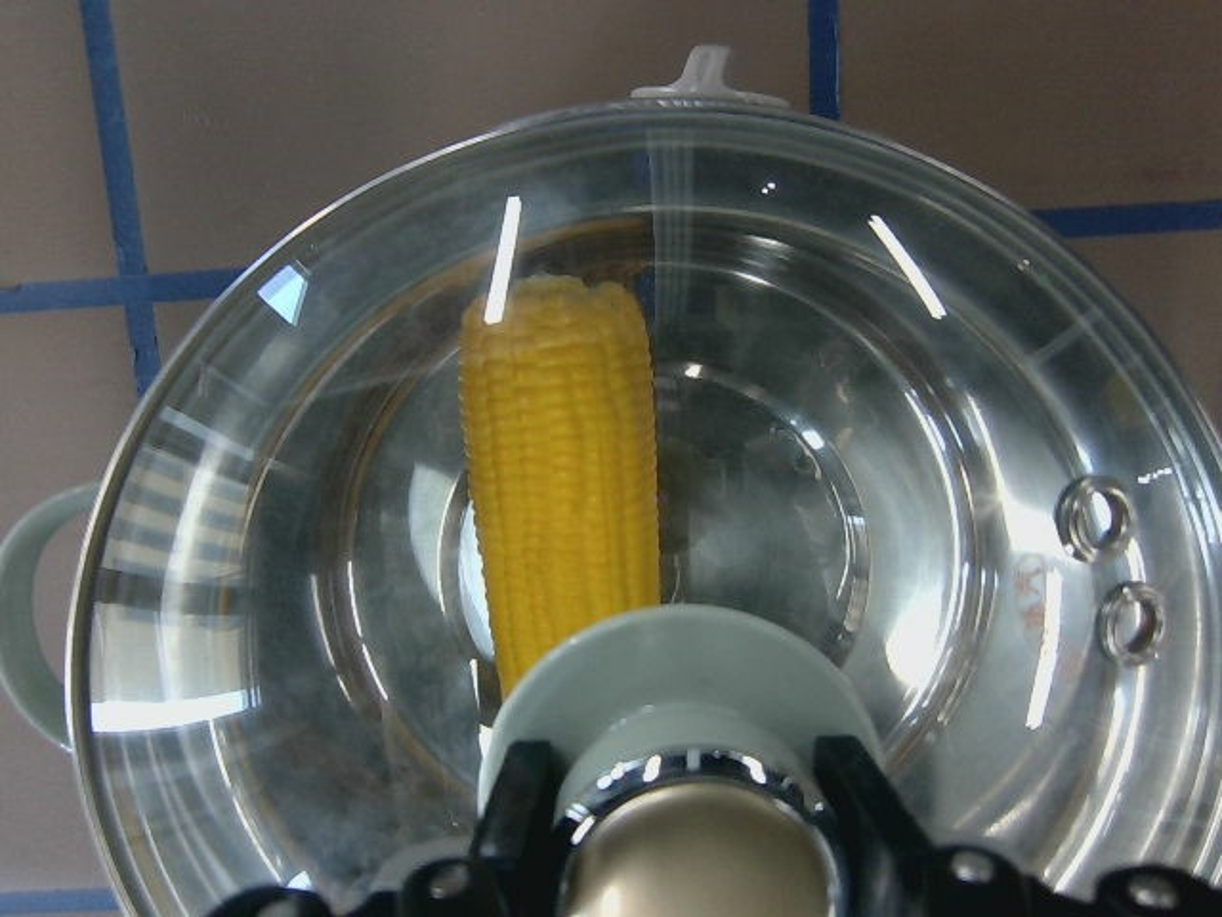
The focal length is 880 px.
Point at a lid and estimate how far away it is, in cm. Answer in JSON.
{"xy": [936, 459], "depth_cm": 23.9}
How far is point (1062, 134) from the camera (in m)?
0.292
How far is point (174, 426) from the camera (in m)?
0.172
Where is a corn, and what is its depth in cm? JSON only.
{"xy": [554, 377], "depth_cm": 21.6}
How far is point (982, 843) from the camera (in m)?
0.232
